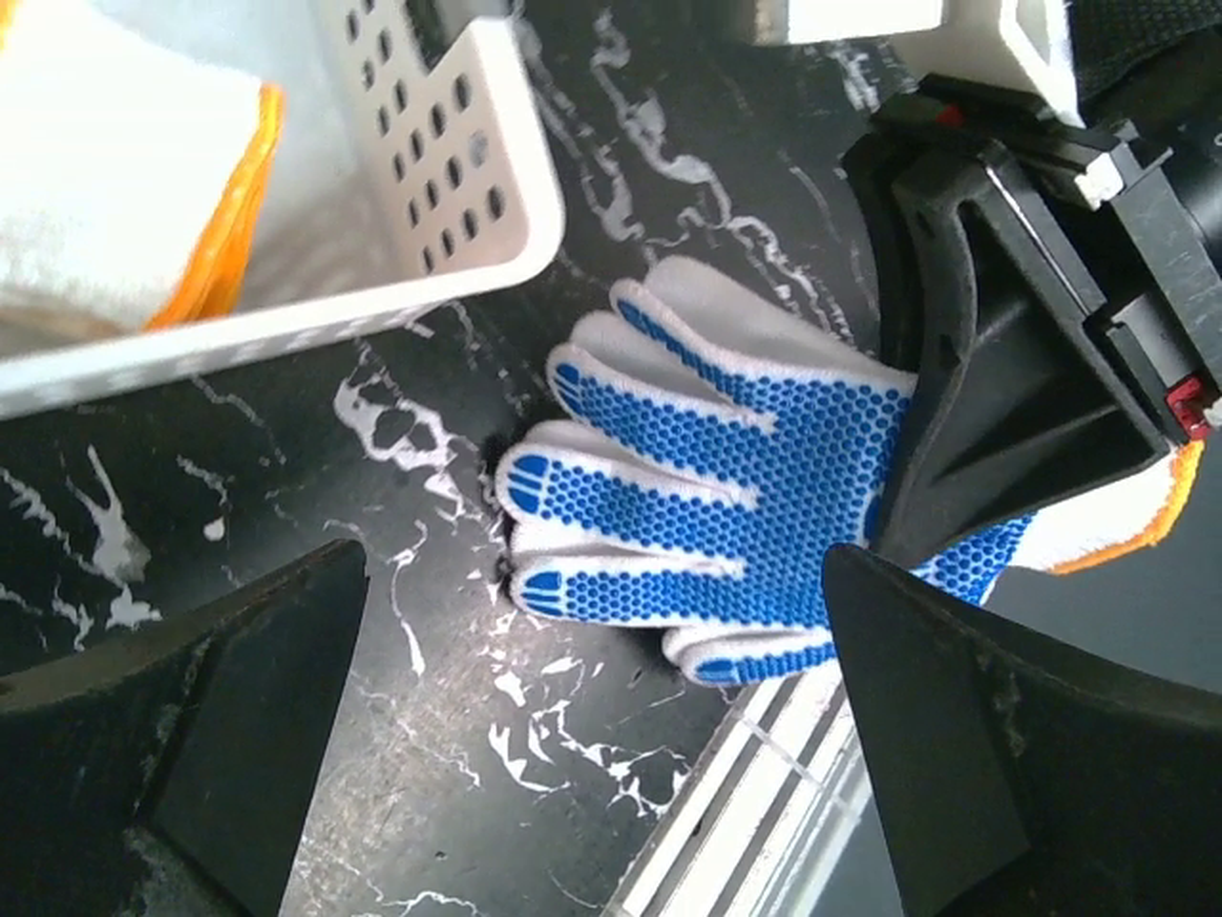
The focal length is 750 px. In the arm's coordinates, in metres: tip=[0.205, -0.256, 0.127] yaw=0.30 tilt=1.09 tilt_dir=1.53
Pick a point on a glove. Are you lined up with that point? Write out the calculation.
Glove: at (722, 449)
Where the gripper would land if lowered vertically: (405, 556)
Error right in the image: about 0.072 m
Error up in the image: about 0.032 m
Image right, in the arm's axes = (cos(yaw), sin(yaw)) = (cos(0.30), sin(0.30)) = (0.955, 0.296)
Image up, in the arm's axes = (-sin(yaw), cos(yaw)) = (-0.296, 0.955)
Move = error right * image right + error up * image up = 0.072 * (0.955, 0.296) + 0.032 * (-0.296, 0.955) = (0.059, 0.052) m
Target = tip + move = (0.205, -0.256) + (0.059, 0.052) = (0.264, -0.204) m
Distance to move = sqrt(0.059^2 + 0.052^2) = 0.079 m
Lined up (within 0.02 m)? 0.079 >= 0.02, so no
